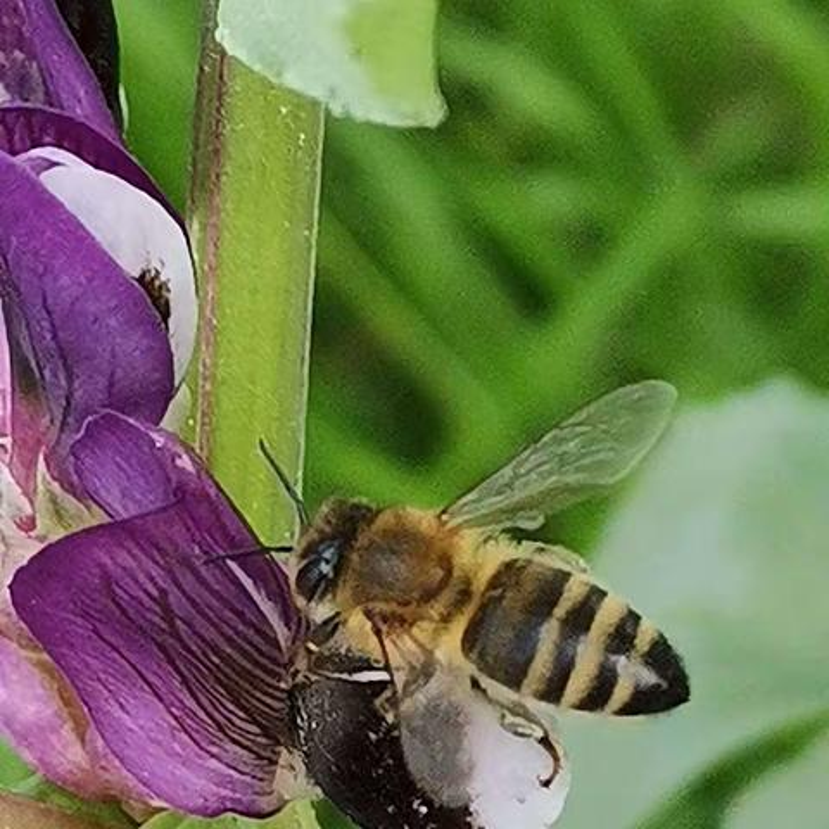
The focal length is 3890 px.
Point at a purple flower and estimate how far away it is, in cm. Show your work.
Pixel: (230, 662)
Endpoints: (64, 537), (531, 828)
Apparent size = √((531 - 64)² + (828 - 537)²) = 550 px
Real size ≈ 1.7 cm
Depth = focal length · real size / apparent size = 3890 · 1.7 / 550 = 12.0 cm
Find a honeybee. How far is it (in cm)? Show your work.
Pixel: (494, 594)
Endpoints: (315, 650), (674, 398)
Apparent size = √((674 - 315)² + (650 - 398)²) = 439 px
Real size ≈ 1.4 cm
Depth = focal length · real size / apparent size = 3890 · 1.4 / 439 = 12.4 cm
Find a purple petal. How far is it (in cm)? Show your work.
Pixel: (168, 653)
Endpoints: (95, 529), (261, 812)
Apparent size = √((261 - 95)² + (812 - 529)²) = 328 px
Real size ≈ 1.0 cm
Depth = focal length · real size / apparent size = 3890 · 1.0 / 328 = 11.9 cm
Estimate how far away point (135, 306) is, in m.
0.121
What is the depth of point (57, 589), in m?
0.118
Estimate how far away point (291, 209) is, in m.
0.125
